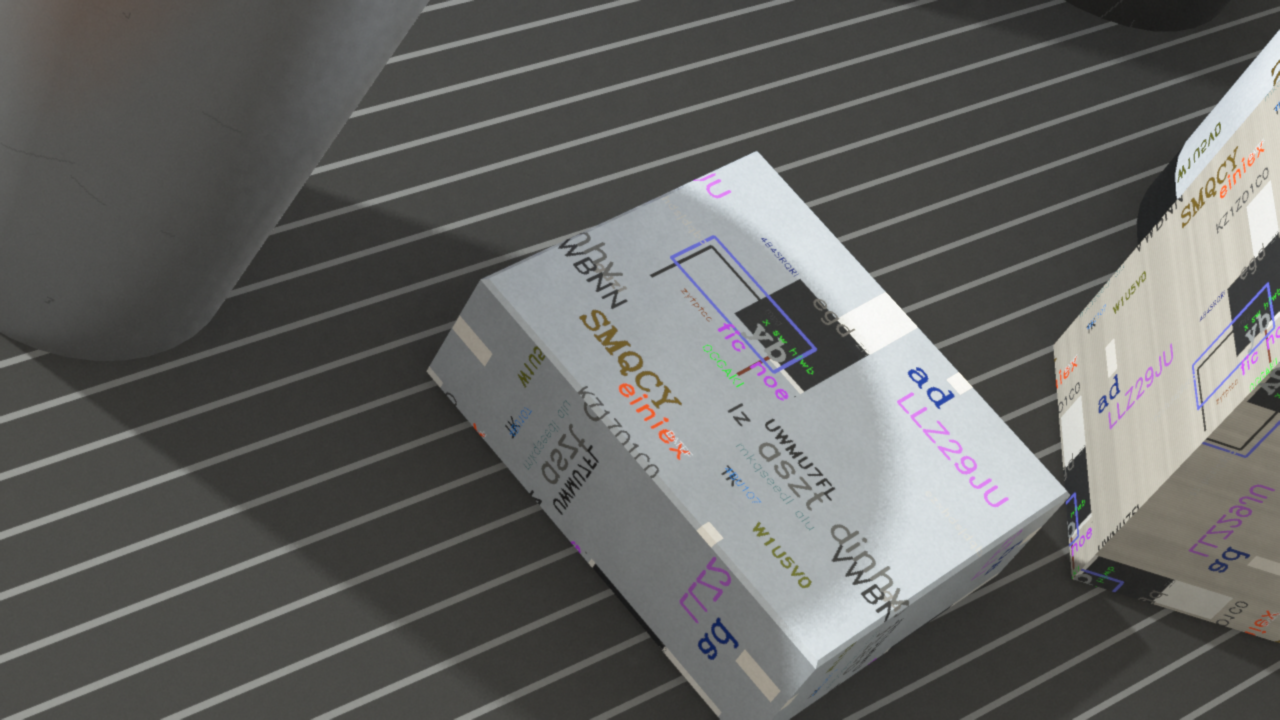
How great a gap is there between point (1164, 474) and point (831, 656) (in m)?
0.082

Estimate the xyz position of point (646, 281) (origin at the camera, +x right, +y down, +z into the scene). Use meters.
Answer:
(0.001, -0.013, 0.453)

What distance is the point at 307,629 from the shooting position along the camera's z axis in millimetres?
416

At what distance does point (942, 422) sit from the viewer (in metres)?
0.462

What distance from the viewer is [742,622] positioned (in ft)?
1.397

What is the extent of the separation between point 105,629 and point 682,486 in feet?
0.301

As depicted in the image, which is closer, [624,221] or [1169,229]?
[624,221]

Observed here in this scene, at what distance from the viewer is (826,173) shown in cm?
53.1

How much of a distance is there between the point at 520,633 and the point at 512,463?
1.25 inches

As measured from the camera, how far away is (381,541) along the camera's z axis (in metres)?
0.432

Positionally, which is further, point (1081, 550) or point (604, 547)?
point (1081, 550)

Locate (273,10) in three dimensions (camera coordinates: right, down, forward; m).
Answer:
(-0.049, -0.046, 0.362)

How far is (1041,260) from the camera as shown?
1.779 ft

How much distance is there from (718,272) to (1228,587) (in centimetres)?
11.1

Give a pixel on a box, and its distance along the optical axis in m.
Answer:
(744,437), 0.441 m

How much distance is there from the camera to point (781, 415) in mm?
447

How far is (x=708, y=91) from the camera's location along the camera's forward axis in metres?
0.532

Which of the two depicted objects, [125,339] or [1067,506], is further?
[1067,506]
